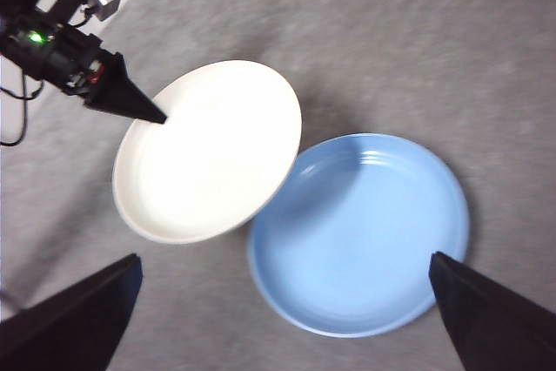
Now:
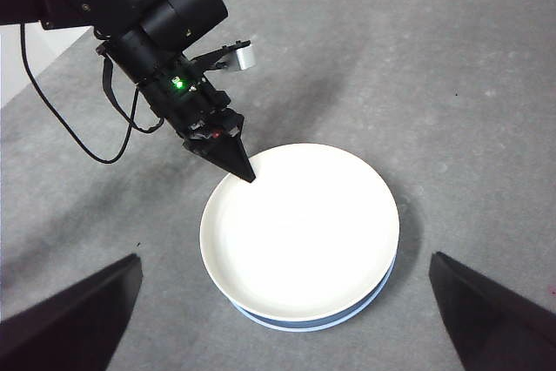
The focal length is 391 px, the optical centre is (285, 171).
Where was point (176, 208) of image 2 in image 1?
hidden
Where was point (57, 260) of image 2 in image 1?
[99, 252]
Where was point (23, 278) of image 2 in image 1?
[68, 271]
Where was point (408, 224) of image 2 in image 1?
[480, 202]
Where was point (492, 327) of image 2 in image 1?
on the gripper
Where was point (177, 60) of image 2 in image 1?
moved
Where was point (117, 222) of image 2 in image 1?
hidden
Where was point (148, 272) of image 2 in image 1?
[185, 264]
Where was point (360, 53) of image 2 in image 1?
out of view
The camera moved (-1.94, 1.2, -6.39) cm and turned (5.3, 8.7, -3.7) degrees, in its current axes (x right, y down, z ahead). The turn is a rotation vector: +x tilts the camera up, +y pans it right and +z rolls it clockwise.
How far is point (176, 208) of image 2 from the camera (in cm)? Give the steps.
In image 1: hidden, so can't triangulate
Depth ≈ 50.9 cm
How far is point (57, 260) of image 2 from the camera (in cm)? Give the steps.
In image 1: (99, 252)
Lens distortion: small
Without the rotation = (99, 252) rotated by (-5.3, -8.7, 3.7) degrees = (7, 284)
Shift in x = 7 - 57 = -50 px
Pixels from centre = 7 - 285 = -278 px
Depth = (focal length · move right - pixels from centre · move ahead) / shift = (391 · (-1.94) - (-278) · (-6.39)) / (-50) = (-758.54 - 1776.42) / (-50) = -2534.96 / (-50) = 50.7 cm
